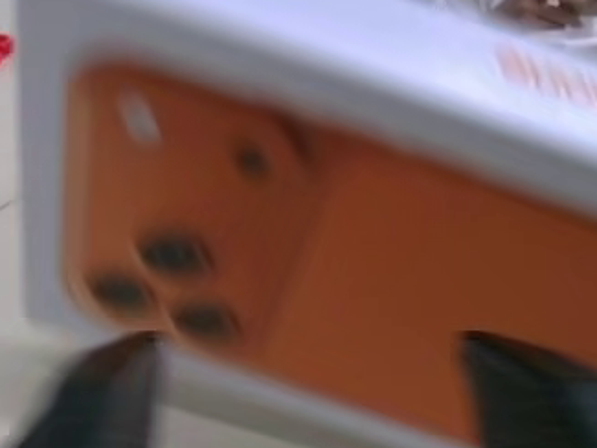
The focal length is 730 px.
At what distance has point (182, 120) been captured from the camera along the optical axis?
0.140 m

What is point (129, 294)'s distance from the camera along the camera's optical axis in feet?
0.557

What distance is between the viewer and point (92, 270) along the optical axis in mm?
168

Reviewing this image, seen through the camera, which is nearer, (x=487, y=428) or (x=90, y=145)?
(x=487, y=428)

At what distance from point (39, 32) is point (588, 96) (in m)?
0.103

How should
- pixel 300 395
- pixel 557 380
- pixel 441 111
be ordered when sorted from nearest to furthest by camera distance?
pixel 557 380, pixel 441 111, pixel 300 395

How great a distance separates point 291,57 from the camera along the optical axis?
0.128m

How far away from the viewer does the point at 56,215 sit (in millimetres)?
161

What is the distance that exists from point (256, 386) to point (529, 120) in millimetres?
93

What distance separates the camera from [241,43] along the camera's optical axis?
0.422ft

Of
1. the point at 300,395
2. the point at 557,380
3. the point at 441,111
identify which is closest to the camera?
the point at 557,380

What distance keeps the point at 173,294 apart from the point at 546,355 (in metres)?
0.095

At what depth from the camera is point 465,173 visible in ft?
0.444

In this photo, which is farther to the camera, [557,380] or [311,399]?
[311,399]

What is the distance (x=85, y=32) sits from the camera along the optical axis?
0.434 feet

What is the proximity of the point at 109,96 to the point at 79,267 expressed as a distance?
0.048m

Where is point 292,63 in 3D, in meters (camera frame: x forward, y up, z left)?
(0.129, 0.028, 0.001)

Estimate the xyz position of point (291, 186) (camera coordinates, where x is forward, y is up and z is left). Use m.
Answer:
(0.144, 0.007, 0.002)

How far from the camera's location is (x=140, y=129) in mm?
143

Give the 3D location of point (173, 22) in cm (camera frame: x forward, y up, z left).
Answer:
(12.9, 3.5, 2.2)

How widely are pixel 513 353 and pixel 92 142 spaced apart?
93mm

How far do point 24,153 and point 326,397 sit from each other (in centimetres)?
9.1

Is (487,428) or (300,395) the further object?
(300,395)
